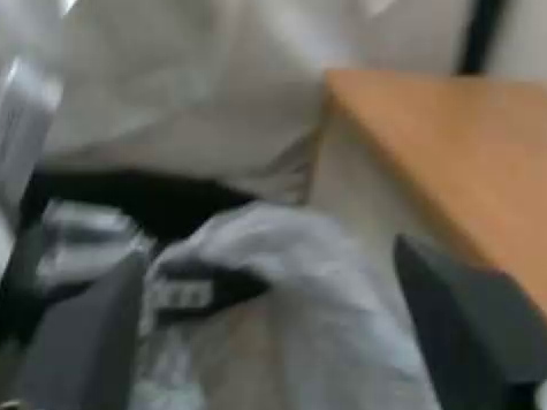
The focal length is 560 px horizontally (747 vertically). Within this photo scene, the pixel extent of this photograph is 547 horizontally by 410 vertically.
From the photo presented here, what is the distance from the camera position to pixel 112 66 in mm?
471

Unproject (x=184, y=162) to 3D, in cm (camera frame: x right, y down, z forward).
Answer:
(-9.4, -3.3, 58.7)

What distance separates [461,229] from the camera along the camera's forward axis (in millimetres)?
397

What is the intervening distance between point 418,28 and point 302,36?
0.556ft

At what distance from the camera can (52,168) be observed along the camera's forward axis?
0.498 metres

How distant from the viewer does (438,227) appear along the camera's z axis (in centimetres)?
42.6

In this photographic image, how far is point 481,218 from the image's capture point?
1.349ft

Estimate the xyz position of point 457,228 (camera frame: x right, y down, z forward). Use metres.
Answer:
(0.126, 0.012, 0.398)

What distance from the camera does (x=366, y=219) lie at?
1.694ft

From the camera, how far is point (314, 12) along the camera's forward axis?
2.024ft

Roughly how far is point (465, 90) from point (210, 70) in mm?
291

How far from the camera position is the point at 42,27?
433 millimetres

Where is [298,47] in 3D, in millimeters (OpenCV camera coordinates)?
(26, -126, 609)

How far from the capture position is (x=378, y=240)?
503 millimetres

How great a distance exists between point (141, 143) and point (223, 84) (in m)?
0.098

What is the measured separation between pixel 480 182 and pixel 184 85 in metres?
0.252

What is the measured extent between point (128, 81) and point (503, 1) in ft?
1.710
